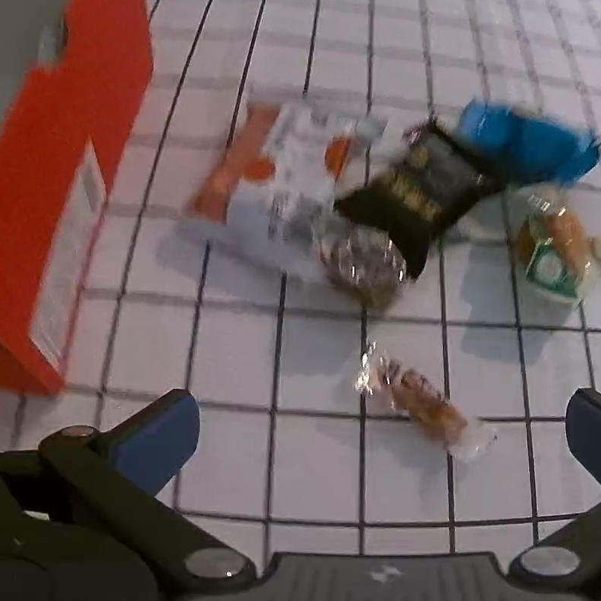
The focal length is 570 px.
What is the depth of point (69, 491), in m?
0.074
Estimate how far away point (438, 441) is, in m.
0.236
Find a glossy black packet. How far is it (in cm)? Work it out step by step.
Location: (420, 192)
Endpoints: (389, 163), (452, 226)
Apparent size = √((452 − 389)² + (226 − 163)²) = 89 px
Real size ≈ 4.4 cm
Distance = focal length × real size / apparent size = 570 × 4.4 / 89 = 28.2 cm
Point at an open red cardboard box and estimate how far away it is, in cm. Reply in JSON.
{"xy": [77, 176], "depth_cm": 21.8}
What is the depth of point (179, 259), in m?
0.257
